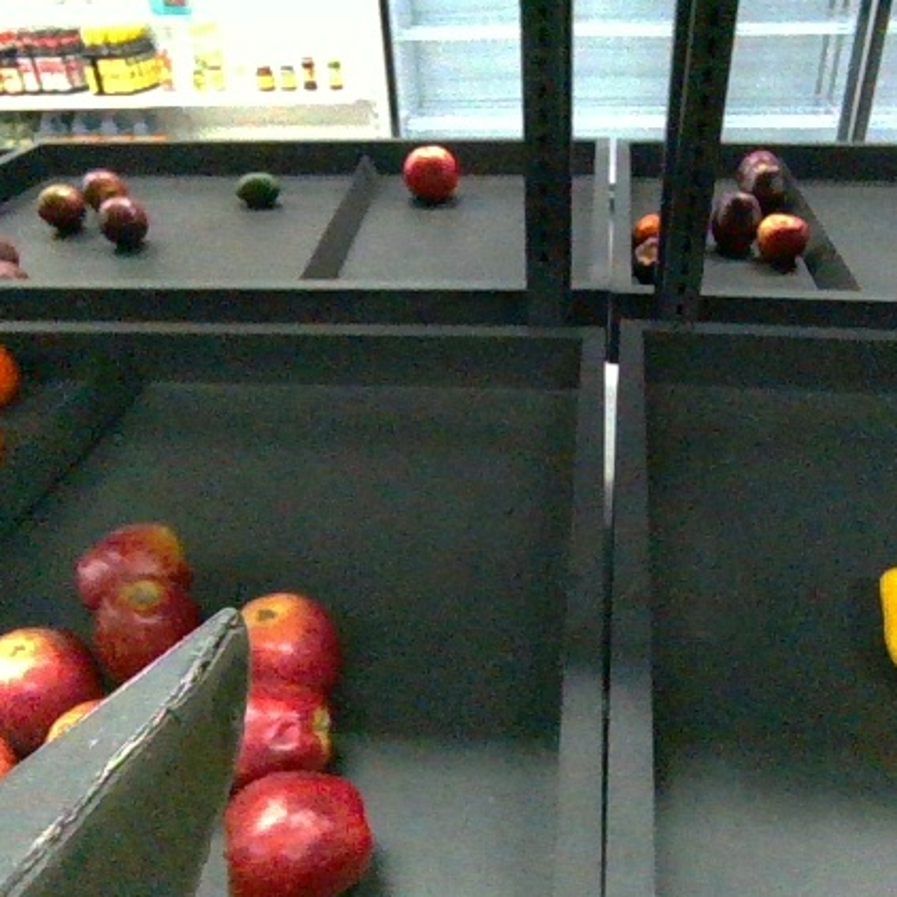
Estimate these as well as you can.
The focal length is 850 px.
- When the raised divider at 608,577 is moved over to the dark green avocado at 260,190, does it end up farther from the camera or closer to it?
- farther
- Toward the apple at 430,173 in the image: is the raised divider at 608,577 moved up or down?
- up
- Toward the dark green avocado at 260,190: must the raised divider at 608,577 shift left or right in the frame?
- left
